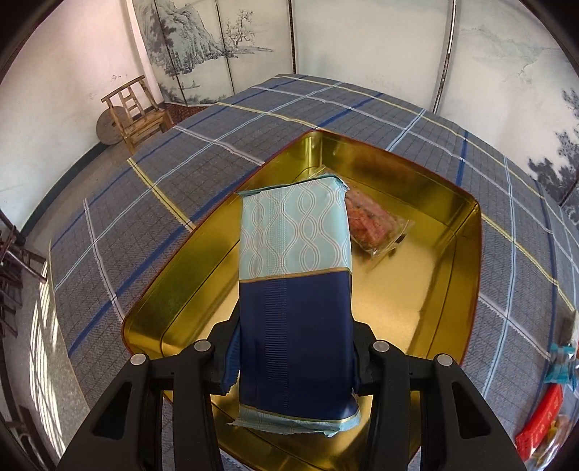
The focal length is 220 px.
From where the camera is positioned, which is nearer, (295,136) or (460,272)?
(460,272)

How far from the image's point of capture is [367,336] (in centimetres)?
8.1

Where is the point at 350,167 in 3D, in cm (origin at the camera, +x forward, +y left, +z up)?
(20.9, -6.0, 7.8)

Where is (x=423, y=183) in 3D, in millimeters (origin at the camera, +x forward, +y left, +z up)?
(171, -121, 56)

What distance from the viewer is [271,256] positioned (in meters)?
0.097

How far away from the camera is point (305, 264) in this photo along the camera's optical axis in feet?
0.293

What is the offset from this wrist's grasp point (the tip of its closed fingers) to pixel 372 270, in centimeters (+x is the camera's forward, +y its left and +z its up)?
(4.0, -6.4, 1.7)

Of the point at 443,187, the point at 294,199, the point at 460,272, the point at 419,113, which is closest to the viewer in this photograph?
the point at 294,199

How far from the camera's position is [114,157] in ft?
5.403

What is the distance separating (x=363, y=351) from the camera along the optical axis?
0.074 m

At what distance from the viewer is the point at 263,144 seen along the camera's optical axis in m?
0.271

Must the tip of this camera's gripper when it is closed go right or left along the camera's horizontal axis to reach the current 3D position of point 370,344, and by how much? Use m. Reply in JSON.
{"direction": "right", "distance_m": 0.030}

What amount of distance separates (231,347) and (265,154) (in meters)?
0.235

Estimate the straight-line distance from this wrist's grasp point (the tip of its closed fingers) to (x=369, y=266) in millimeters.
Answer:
78

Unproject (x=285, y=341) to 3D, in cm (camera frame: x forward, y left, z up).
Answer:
(8.1, 0.2, -3.7)

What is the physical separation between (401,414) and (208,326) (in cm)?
14.2

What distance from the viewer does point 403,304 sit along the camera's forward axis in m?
0.152

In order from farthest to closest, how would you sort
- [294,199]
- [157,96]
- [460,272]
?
[157,96] → [460,272] → [294,199]

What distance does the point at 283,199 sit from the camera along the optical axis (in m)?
0.105

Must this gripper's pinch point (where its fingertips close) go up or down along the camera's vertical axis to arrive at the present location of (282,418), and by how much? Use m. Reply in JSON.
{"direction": "down", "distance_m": 0.033}

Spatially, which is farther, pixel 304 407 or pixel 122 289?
pixel 122 289

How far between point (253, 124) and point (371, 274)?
11.04 inches

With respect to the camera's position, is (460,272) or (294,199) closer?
(294,199)

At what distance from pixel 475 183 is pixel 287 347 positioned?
0.325 metres

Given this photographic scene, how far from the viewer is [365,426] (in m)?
0.106

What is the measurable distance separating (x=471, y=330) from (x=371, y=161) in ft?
0.542

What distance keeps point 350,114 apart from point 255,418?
40.1 cm
